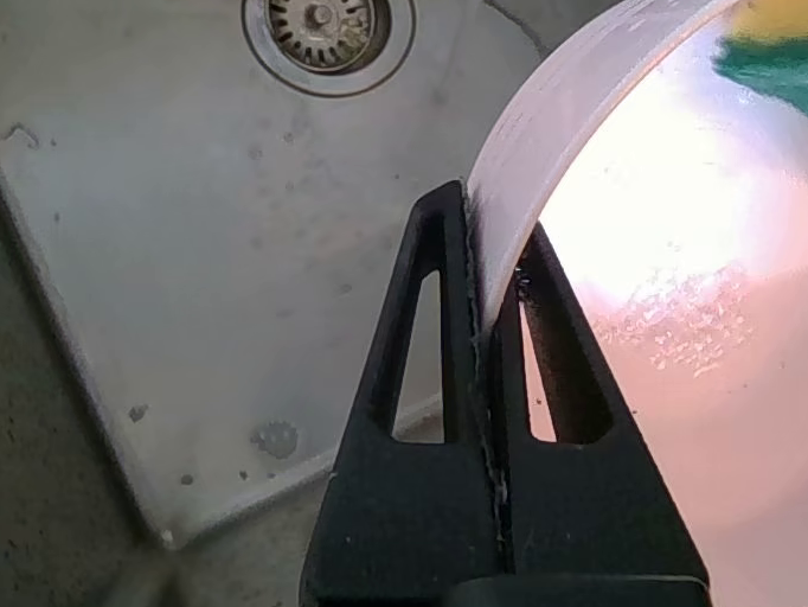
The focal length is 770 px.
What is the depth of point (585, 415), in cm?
9.5
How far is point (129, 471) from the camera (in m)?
0.454
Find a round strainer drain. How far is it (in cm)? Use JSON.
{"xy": [328, 14], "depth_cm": 52.6}
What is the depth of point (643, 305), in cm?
17.6
